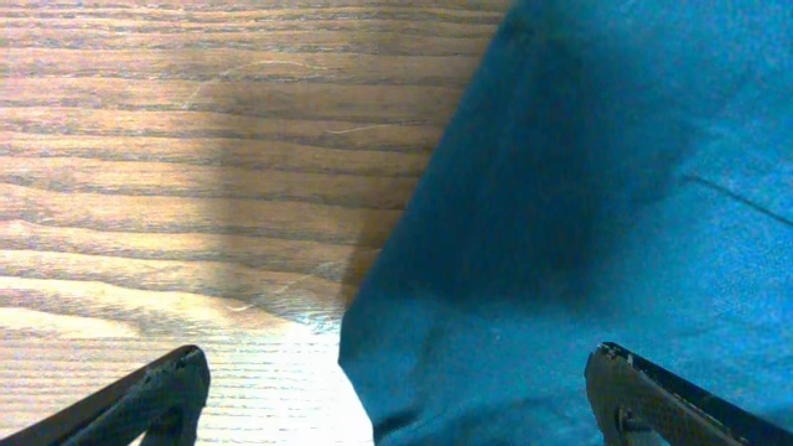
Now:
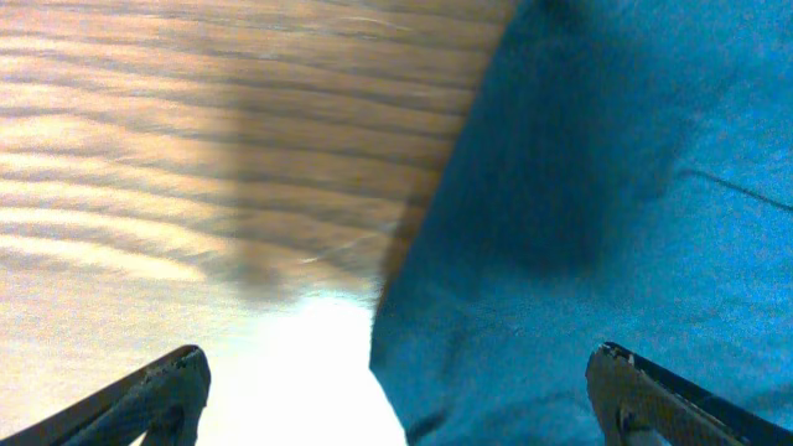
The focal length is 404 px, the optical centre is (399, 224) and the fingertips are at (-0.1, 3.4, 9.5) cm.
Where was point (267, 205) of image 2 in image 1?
[240, 230]
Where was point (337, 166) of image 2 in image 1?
[314, 186]
